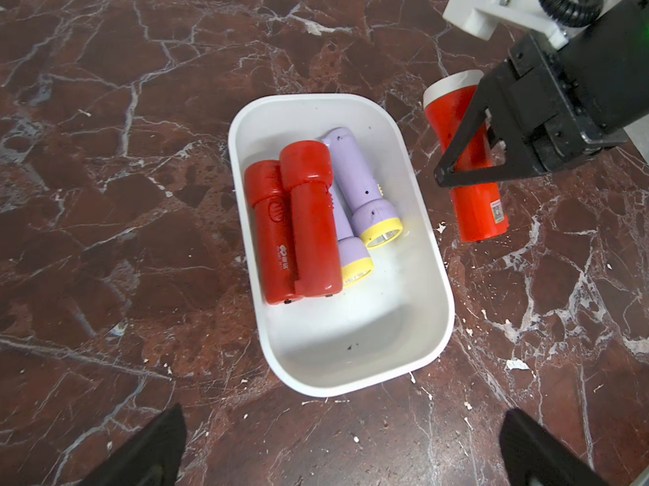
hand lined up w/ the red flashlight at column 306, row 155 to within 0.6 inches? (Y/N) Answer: N
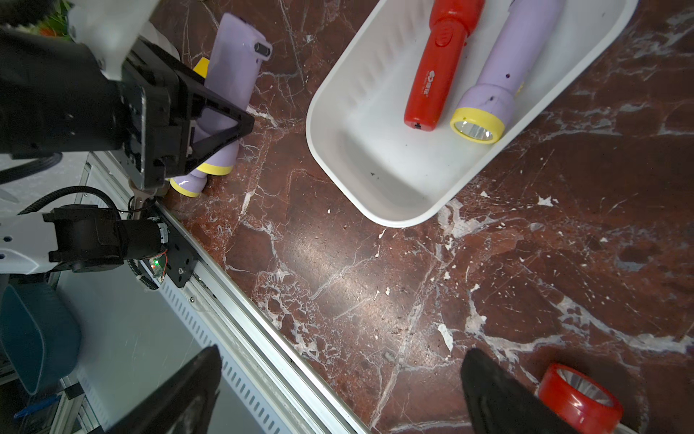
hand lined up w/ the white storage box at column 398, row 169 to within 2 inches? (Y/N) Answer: N
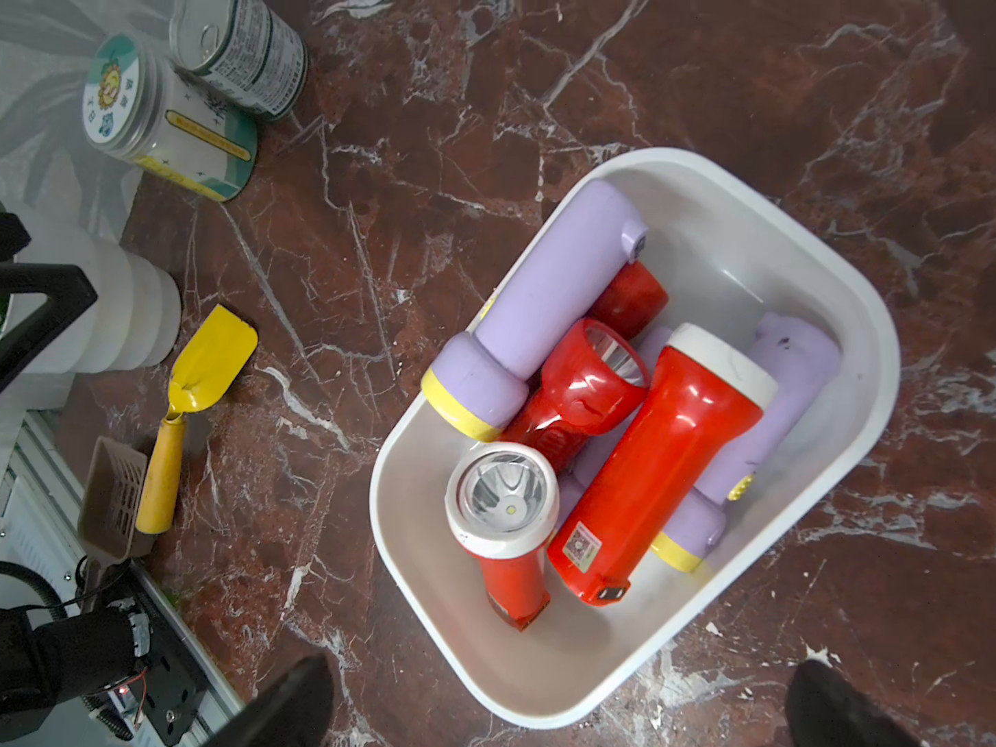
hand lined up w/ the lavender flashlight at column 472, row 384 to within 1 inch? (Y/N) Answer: N
